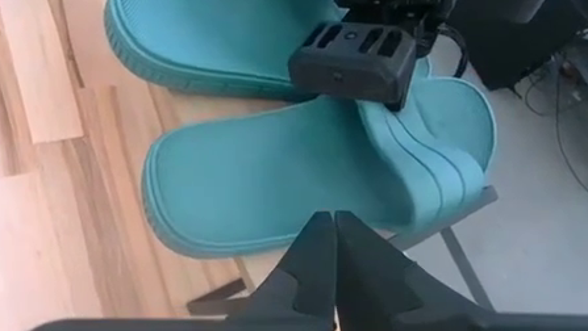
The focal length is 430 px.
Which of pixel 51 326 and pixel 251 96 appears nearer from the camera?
pixel 51 326

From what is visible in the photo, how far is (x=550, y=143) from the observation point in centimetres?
227.1

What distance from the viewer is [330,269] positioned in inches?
2.93

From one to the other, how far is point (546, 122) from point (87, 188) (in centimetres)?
254.0

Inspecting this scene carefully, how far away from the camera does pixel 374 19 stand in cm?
23.5

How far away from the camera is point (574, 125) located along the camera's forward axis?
2.444 metres

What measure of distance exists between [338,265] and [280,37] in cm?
20.9

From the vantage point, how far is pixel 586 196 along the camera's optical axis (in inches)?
87.06

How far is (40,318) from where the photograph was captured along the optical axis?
0.319m

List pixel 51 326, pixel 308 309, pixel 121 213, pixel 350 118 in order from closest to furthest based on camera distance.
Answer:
1. pixel 51 326
2. pixel 308 309
3. pixel 350 118
4. pixel 121 213

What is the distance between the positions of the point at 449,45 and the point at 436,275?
1.145 metres

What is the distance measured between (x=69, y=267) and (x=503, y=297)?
1723 mm

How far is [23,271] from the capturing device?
326 millimetres

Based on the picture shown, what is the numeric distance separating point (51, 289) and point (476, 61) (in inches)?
90.95

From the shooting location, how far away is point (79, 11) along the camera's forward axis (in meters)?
0.442

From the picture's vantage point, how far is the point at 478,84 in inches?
86.82

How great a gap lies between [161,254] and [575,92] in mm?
2827

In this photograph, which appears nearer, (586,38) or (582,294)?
(582,294)

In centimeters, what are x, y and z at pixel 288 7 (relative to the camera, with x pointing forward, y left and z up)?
(27.9, 0.3, 10.5)

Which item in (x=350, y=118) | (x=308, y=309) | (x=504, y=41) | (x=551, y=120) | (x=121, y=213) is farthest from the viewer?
(x=551, y=120)

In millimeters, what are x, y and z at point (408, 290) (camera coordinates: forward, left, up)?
(66, -18, -19)

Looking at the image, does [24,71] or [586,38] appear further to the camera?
[586,38]

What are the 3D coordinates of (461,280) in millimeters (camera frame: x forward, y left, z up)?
(1620, -633, -434)
